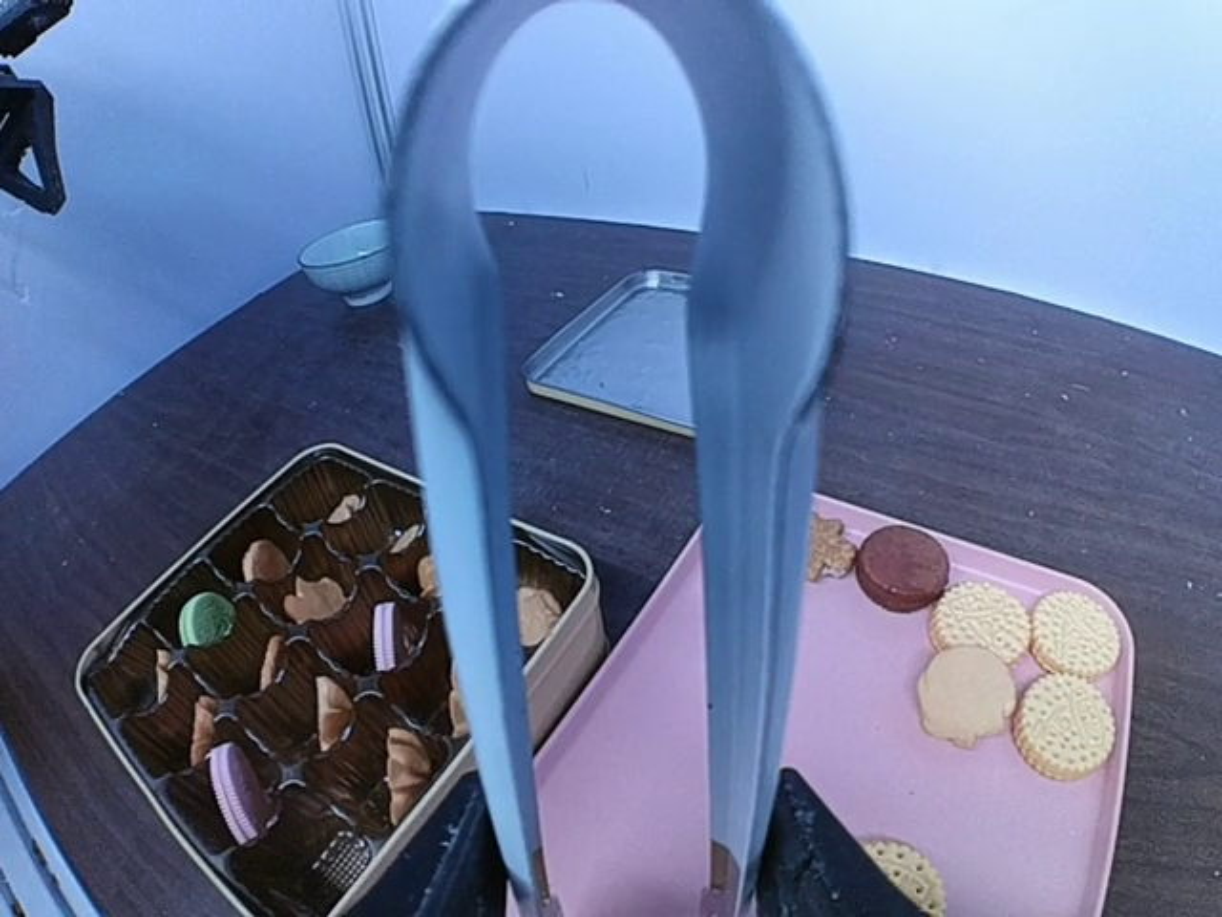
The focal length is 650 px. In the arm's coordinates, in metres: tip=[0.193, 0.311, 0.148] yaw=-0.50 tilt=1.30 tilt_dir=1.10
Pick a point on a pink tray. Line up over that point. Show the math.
Pink tray: pixel (1020, 845)
Going straight down, the gripper lands: below the picture
Gap right in the picture ≈ 0.132 m
Gap up in the picture ≈ 0.009 m
Picture right, in the arm's axes = (cos(yaw), sin(yaw)) = (cos(-0.50), sin(-0.50)) = (0.878, -0.479)
Picture up, in the arm's axes = (-sin(yaw), cos(yaw)) = (0.479, 0.878)
Move = gap right × picture right + gap up × picture up = 0.132 × (0.878, -0.479) + 0.009 × (0.479, 0.878) = (0.120, -0.055) m
Target = tip + move = (0.193, 0.311) + (0.120, -0.055) = (0.313, 0.256) m
Distance to move = √(0.120² + (-0.055)²) = 0.132 m
Lined up before moving (within 0.02 m)? 0.132 ≥ 0.02, so no
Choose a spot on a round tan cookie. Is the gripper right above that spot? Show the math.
Round tan cookie: pixel (1075, 639)
Going straight down, the gripper lands: below the picture
Gap right in the picture ≈ 0.188 m
Gap up in the picture ≈ 0.090 m
Picture right, in the arm's axes = (cos(yaw), sin(yaw)) = (cos(-0.50), sin(-0.50)) = (0.878, -0.479)
Picture up, in the arm's axes = (-sin(yaw), cos(yaw)) = (0.479, 0.878)
Move = gap right × picture right + gap up × picture up = 0.188 × (0.878, -0.479) + 0.090 × (0.479, 0.878) = (0.208, -0.011) m
Target = tip + move = (0.193, 0.311) + (0.208, -0.011) = (0.401, 0.300) m
Distance to move = √(0.208² + (-0.011)²) = 0.208 m
Lined up (within 0.02 m)? 0.208 ≥ 0.02, so no
